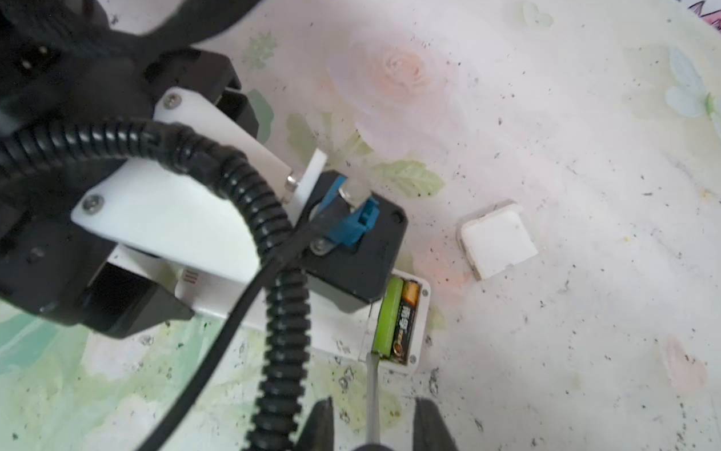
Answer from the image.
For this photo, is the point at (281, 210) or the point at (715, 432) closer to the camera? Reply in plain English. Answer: The point at (281, 210) is closest.
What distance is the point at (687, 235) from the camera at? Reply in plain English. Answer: 0.295 meters from the camera.
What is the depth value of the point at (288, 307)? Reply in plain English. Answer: Roughly 0.094 meters.
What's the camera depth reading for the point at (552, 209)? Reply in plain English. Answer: Maybe 0.279 meters.
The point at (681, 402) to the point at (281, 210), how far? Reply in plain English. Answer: About 0.301 meters.
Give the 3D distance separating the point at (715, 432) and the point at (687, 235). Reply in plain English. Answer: About 0.130 meters.
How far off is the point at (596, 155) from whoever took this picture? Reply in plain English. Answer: Roughly 0.303 meters.
